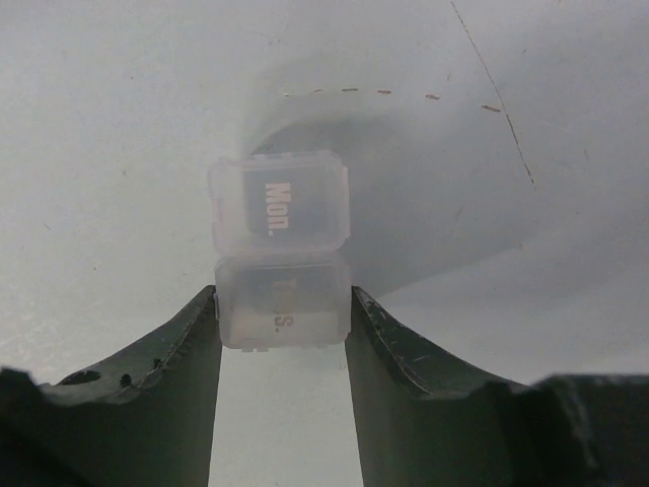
i need the depth for the surface at (503,242)
I need it in m. Answer in JSON.
=> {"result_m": 0.153}
For this image, determine the depth of the surface at (591,30). I need it in m. Answer in JSON.
=> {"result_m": 0.143}
In this picture, how far from the camera is the surface at (100,292), in m? Answer in JSON.
=> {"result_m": 0.146}
Distance of the surface at (617,255) from camera < 0.35 m? Answer in JSON.
=> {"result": true}
